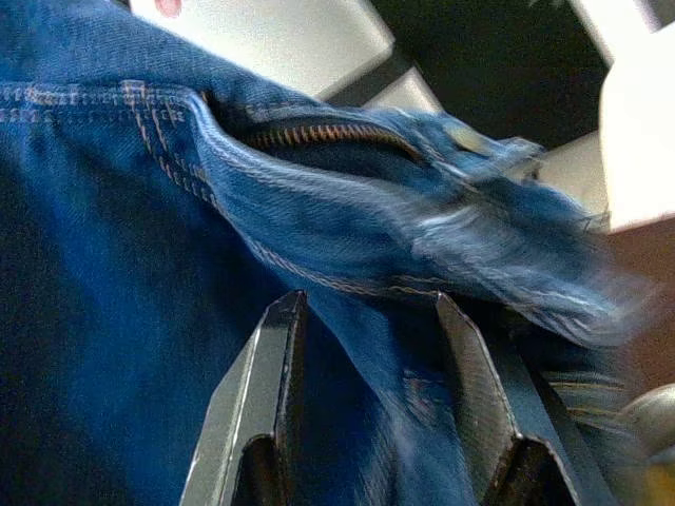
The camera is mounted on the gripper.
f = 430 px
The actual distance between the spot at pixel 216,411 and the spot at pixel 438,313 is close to 50 millimeters.
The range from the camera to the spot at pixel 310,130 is 104 millimeters.
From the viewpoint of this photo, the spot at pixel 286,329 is 86 millimeters away.
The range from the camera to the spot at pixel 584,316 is 78 millimeters.
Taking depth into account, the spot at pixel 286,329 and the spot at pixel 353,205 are 30 millimeters apart.
